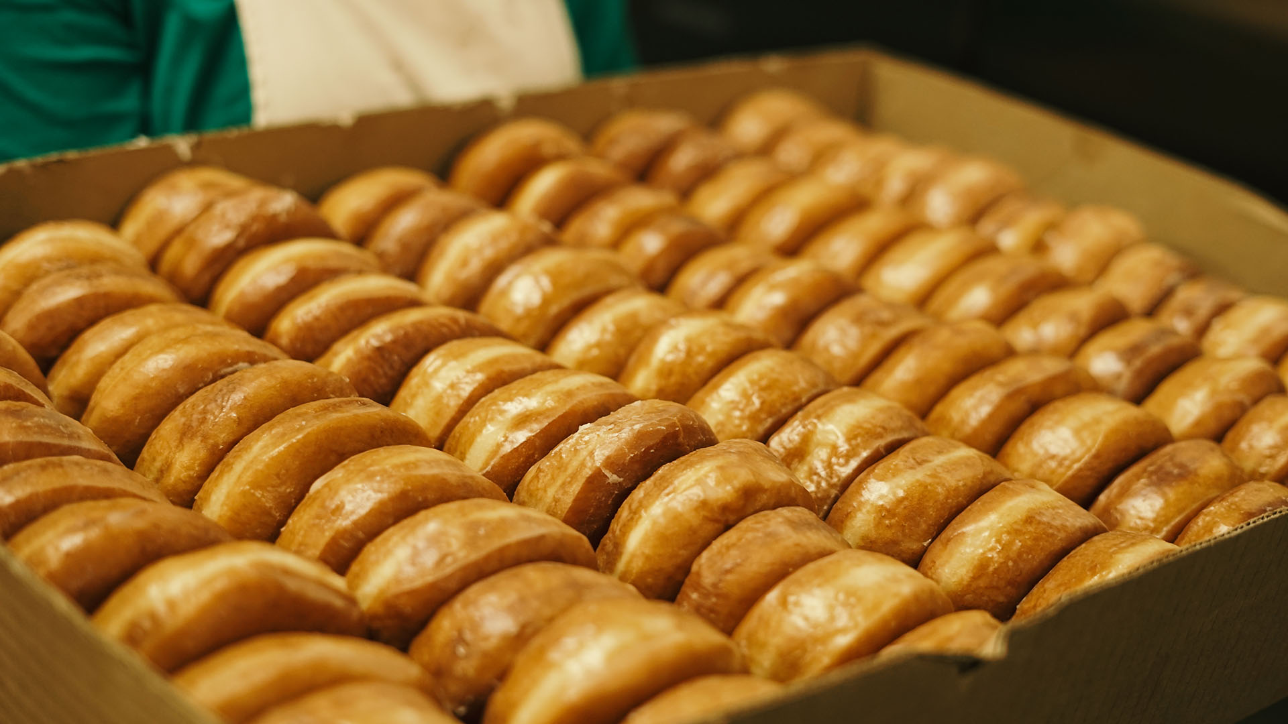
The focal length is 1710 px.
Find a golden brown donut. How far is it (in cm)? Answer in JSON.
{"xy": [225, 600], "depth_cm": 54.8}
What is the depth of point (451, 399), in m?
0.70
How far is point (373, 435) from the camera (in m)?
0.65
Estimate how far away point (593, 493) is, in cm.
64.7
